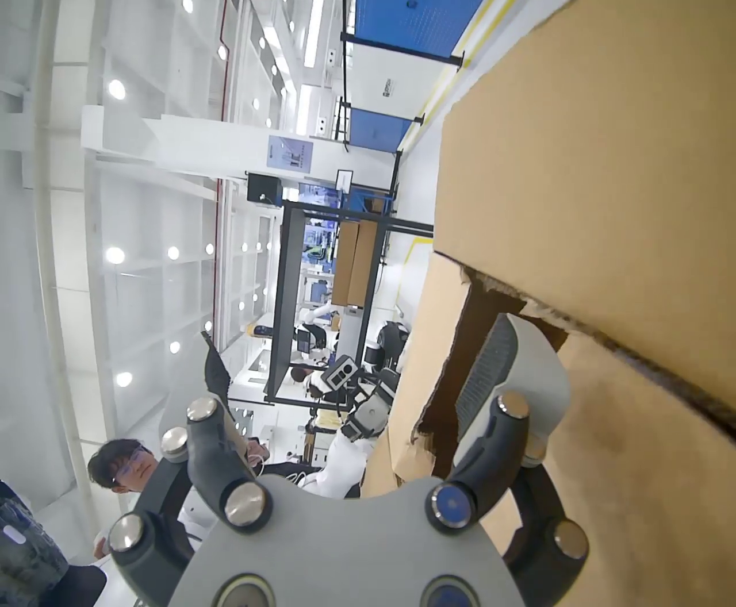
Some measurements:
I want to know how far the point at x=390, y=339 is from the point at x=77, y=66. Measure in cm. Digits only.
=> 435.4
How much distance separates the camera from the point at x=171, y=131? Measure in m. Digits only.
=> 3.695
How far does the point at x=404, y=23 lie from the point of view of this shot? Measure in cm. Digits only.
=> 209.5
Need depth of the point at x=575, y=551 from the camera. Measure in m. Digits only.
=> 0.056
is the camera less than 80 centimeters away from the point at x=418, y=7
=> no
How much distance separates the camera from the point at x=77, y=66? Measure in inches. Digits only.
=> 101.8
